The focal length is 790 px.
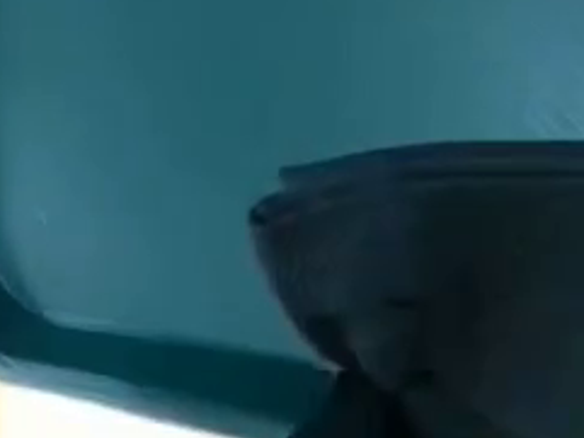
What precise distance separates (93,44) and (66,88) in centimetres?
2.1

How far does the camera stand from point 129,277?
0.921 ft

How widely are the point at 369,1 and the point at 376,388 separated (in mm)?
147

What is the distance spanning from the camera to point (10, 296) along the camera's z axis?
31.5cm

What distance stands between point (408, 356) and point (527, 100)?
0.114 m

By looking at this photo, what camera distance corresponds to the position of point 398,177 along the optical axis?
0.100 m

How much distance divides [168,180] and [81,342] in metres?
0.074

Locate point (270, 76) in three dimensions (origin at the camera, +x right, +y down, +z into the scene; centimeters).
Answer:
(-0.6, -4.2, 23.9)

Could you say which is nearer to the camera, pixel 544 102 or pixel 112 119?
pixel 544 102

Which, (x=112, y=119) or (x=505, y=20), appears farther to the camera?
(x=112, y=119)

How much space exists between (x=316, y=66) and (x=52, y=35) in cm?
11.1

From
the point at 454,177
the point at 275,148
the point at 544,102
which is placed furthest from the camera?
the point at 275,148

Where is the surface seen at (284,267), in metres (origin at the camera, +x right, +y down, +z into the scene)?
(-0.001, 0.006, 0.101)

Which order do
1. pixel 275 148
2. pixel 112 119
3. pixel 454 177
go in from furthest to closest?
pixel 112 119, pixel 275 148, pixel 454 177

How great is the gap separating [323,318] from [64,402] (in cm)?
23.1

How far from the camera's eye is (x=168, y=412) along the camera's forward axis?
0.834 ft

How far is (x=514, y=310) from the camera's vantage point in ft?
0.362

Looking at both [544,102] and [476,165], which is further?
[544,102]

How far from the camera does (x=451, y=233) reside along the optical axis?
4.09 inches

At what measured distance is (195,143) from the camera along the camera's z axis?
0.258m

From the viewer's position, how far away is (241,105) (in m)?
0.246

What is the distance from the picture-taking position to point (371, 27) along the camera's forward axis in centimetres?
21.9

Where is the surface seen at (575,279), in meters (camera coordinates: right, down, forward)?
(0.042, 0.009, 0.114)
